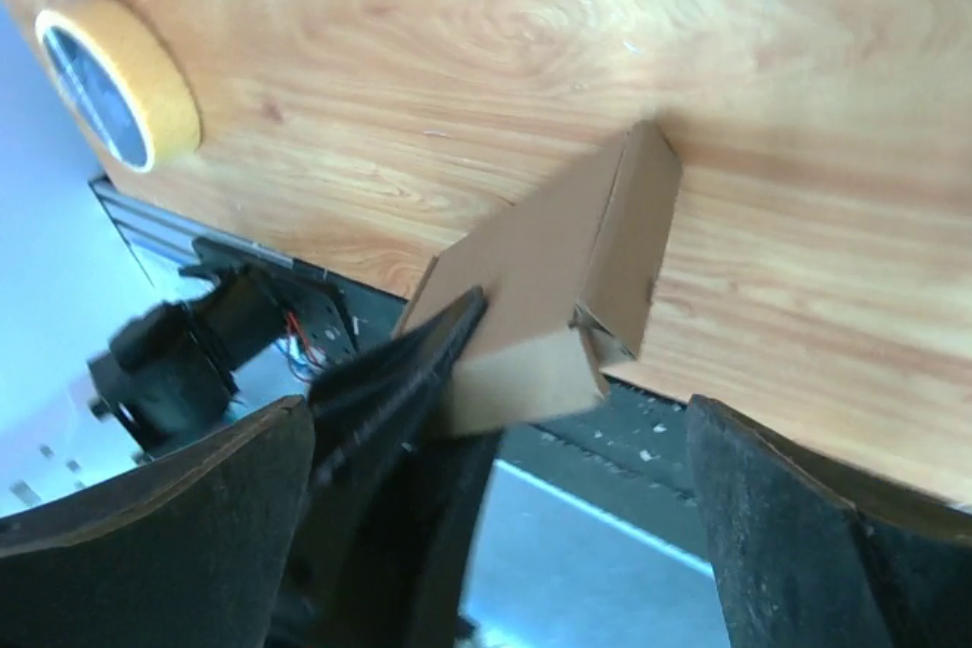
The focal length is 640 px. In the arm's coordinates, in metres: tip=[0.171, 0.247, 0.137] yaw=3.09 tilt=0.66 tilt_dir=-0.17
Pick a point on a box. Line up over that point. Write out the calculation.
Box: at (562, 257)
Going straight down, the gripper lands at: (601, 282)
Offset right in the picture ≈ -0.021 m
Offset up in the picture ≈ -0.010 m (as if seen from straight overhead; perspective puts the point's pixel above the landing spot)
Picture right, in the arm's axes = (cos(yaw), sin(yaw)) = (cos(3.09), sin(3.09)) = (-0.999, 0.052)
Picture up, in the arm's axes = (-sin(yaw), cos(yaw)) = (-0.052, -0.999)
Move = offset right · picture right + offset up · picture up = -0.021 · (-0.999, 0.052) + (-0.010) · (-0.052, -0.999) = (0.021, 0.009) m
Goal = tip + move = (0.171, 0.247) + (0.021, 0.009) = (0.192, 0.256) m
Length of the move = √(0.021² + 0.009²) = 0.023 m
Lined up to begin with (within 0.02 m)? 0.023 ≥ 0.02, so no
